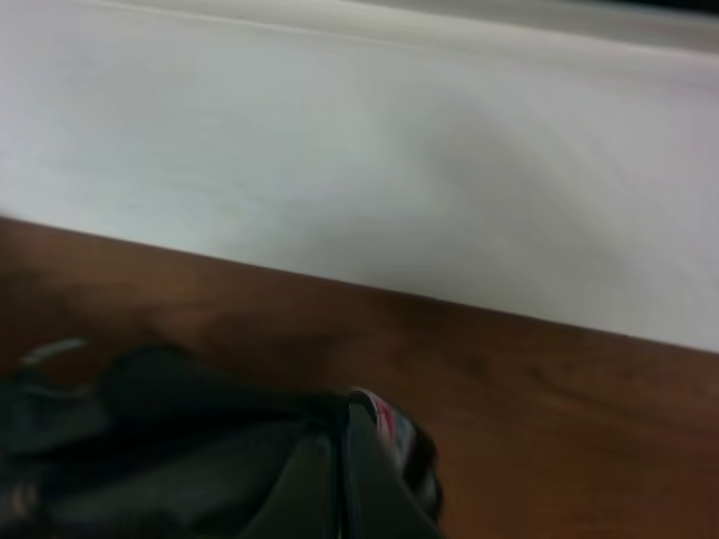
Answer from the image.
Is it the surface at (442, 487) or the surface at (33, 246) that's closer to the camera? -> the surface at (442, 487)
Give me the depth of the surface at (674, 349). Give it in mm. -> 642 millimeters
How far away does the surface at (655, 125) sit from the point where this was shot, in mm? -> 388 millimeters
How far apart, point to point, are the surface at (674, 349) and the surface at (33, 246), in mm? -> 871 millimeters
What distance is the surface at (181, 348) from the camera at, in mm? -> 590 millimeters
